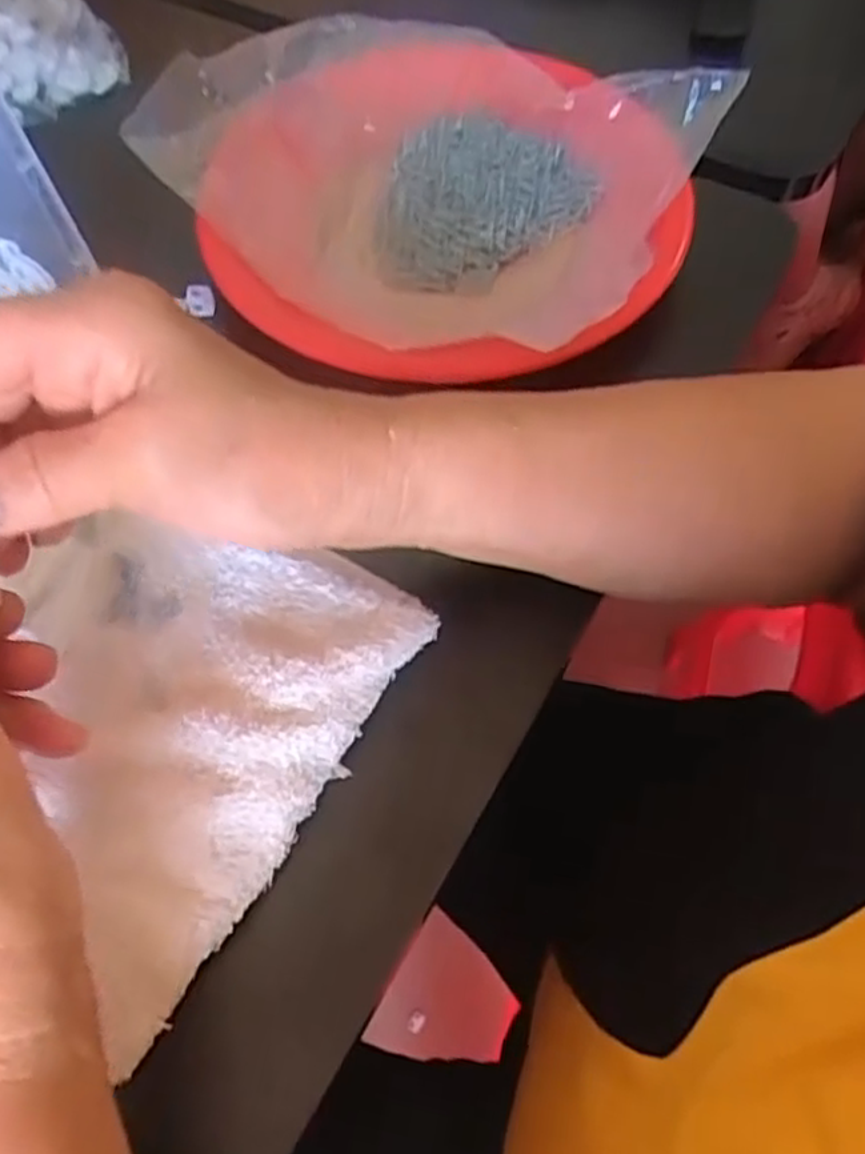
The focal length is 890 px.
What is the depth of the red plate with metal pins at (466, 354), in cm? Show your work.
Edges: (207, 274), (592, 81)
Physical span ≈ 20.9 cm
Span in pixels = √((592 - 207)² + (274 - 81)²) = 431 px
Depth = focal length × physical span / span in pixels = 890 × 20.9 / 431 = 43.2 cm
